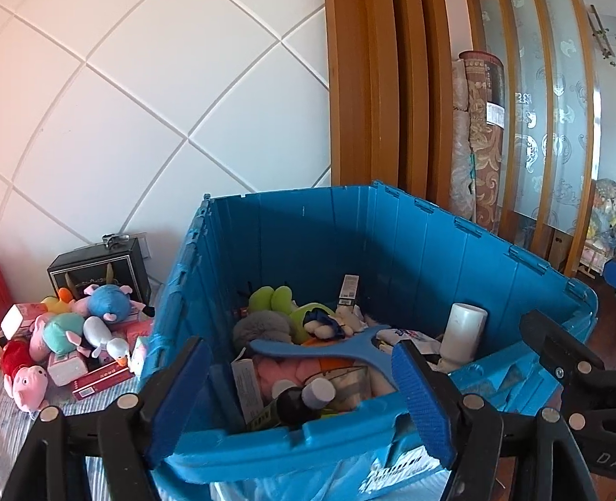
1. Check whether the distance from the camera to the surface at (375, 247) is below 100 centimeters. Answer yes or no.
yes
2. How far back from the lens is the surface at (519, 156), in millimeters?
1092 millimeters
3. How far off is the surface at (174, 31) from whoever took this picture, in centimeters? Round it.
60 centimeters
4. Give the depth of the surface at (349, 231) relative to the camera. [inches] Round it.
27 inches
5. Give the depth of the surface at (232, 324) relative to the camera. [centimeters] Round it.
47 centimeters
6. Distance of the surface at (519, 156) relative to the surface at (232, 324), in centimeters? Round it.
141 centimeters
